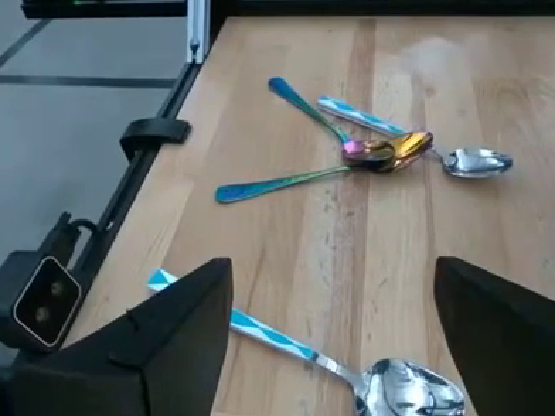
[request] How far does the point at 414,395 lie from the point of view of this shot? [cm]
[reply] 22.8 cm.
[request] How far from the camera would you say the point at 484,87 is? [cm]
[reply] 42.3 cm.
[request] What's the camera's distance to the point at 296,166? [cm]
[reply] 37.6 cm.
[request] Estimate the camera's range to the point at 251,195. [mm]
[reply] 356 mm.
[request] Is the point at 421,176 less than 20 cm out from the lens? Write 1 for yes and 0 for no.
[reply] 0
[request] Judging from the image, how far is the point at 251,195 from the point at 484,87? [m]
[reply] 0.249 m.
